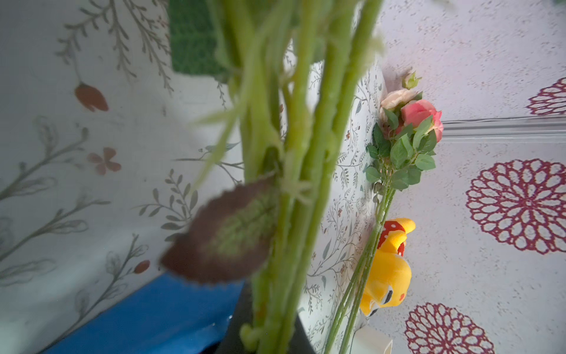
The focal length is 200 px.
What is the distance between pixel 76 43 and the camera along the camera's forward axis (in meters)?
0.076

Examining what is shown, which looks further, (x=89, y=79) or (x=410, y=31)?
(x=410, y=31)

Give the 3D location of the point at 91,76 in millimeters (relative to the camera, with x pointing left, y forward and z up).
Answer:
(72, 80, 38)

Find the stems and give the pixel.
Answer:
[291, 184]

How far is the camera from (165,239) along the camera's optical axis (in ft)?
0.350

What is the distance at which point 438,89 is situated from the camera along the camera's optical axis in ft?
1.565

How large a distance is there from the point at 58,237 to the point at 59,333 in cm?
3.8

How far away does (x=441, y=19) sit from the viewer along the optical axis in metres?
0.336

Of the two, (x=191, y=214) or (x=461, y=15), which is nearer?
(x=191, y=214)

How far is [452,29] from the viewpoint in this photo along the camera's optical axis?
346 mm

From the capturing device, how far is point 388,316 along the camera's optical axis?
1.870 feet

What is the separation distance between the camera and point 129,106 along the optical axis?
0.090 meters

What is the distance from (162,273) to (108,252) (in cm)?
3.1

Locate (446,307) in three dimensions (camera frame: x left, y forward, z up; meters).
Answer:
(-0.458, 0.508, -0.318)

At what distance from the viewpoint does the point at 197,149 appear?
115 millimetres

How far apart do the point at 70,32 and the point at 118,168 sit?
0.051 meters

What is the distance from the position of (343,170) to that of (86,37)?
0.990ft

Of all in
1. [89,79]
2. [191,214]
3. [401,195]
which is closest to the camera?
[89,79]
